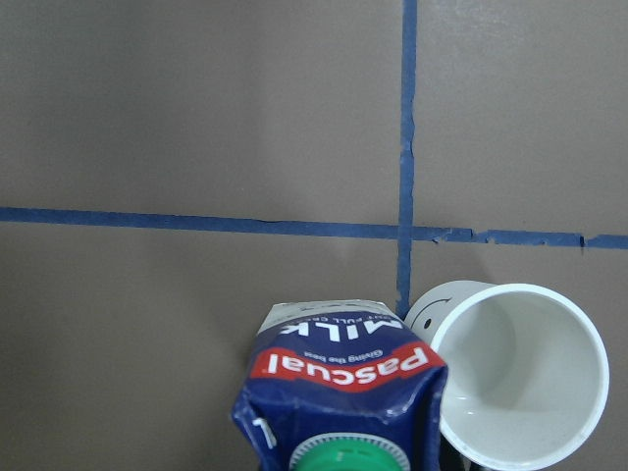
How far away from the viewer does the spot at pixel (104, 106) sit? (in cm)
Roughly 31.4 cm.

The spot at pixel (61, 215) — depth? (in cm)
Roughly 31.1 cm.

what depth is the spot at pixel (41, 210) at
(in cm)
Roughly 31.1 cm.

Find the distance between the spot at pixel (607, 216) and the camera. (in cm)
Roughly 32.3 cm.

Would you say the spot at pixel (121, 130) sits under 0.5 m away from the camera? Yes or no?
Yes.

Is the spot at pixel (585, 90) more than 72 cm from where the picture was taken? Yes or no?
No.

